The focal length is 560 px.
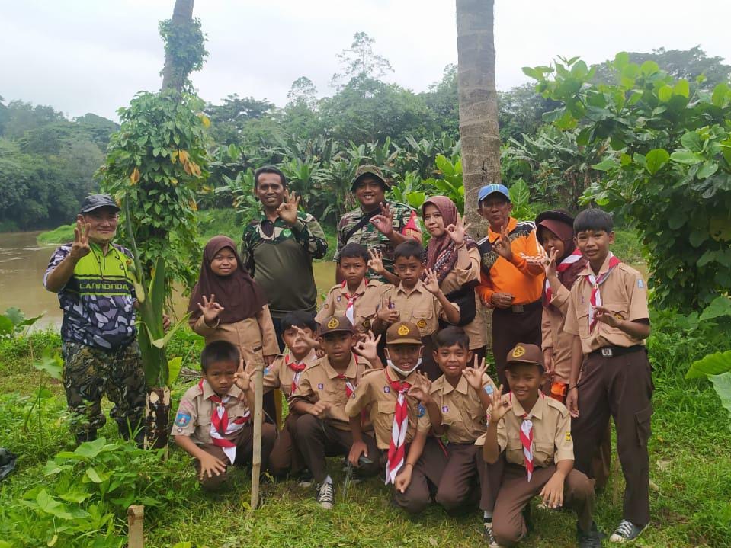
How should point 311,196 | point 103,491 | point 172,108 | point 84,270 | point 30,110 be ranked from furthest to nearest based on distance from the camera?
point 30,110, point 311,196, point 172,108, point 84,270, point 103,491

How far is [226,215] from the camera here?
20534 millimetres

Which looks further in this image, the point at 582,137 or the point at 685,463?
the point at 582,137

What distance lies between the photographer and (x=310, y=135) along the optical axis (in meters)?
21.1

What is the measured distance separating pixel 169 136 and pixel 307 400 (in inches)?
123

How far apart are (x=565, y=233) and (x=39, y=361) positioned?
3.30 meters

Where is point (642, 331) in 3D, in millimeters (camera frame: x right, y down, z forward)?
(1206, 249, 2434)

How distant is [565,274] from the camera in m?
3.05

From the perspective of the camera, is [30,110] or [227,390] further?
[30,110]

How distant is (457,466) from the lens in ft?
9.12

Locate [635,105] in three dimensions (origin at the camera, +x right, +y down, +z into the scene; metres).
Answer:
(2.08, -1.30, 4.30)

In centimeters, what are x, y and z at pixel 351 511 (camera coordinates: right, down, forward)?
(-7, 120, 283)

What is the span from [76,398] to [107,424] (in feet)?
2.56

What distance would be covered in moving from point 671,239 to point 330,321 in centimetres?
284

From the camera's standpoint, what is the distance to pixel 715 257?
403 centimetres

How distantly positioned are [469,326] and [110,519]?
2066 millimetres

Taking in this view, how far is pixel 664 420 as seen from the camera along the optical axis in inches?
147

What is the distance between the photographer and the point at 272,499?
295 centimetres

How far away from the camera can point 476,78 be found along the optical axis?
447 centimetres

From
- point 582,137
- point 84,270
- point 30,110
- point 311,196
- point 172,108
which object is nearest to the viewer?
point 84,270

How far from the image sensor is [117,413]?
3.33 meters

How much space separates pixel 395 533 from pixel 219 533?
2.68 feet
